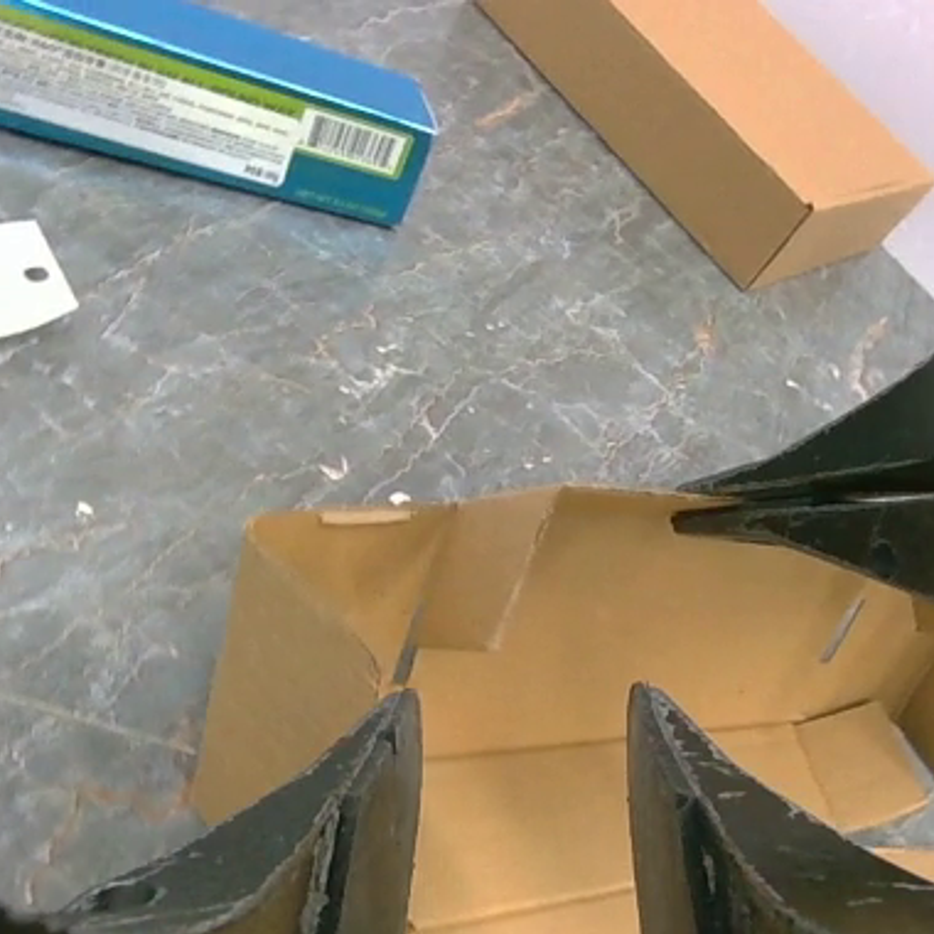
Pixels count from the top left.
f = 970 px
- If the camera panned left, would the box at (627,613)'s distance from the centre of the view grow?
- yes
- Poking the box at (627,613) so it moves toward the image's vertical centre line: right or left side?
- right
